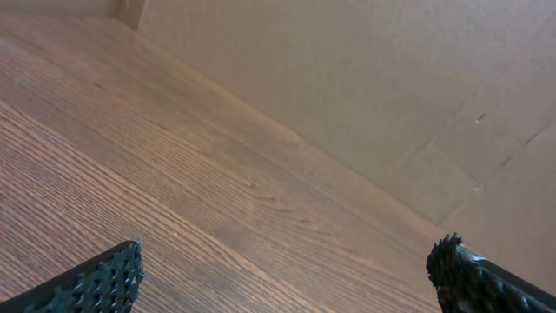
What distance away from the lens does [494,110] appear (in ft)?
1.743

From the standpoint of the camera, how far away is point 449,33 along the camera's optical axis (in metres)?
0.504

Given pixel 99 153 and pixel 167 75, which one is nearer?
pixel 99 153

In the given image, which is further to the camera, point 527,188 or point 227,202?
point 527,188

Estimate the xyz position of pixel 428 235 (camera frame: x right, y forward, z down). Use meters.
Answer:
(0.302, 0.565, 0.157)

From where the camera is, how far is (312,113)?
61.2 cm

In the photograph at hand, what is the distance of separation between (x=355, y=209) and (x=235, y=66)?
38.7cm

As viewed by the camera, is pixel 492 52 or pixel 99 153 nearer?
pixel 99 153

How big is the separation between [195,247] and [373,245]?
286 mm

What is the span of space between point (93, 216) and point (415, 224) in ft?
1.829

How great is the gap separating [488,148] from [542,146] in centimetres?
8.9

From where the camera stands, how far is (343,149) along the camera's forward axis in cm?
62.6

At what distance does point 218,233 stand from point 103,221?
0.367ft

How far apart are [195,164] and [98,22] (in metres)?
0.444

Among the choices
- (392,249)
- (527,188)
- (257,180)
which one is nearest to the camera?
(257,180)

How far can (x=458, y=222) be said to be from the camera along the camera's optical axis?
62.6cm

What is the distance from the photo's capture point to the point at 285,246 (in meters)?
0.347

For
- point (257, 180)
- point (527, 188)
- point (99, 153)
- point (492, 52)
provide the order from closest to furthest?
point (99, 153) < point (257, 180) < point (492, 52) < point (527, 188)

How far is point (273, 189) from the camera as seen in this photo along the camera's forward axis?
0.429 metres

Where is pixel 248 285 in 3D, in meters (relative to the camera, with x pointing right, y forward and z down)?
(-0.030, 0.280, 0.128)

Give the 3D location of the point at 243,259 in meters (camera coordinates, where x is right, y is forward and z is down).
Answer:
(-0.038, 0.301, 0.109)

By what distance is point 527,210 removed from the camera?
0.584 meters

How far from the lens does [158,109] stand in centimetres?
44.2
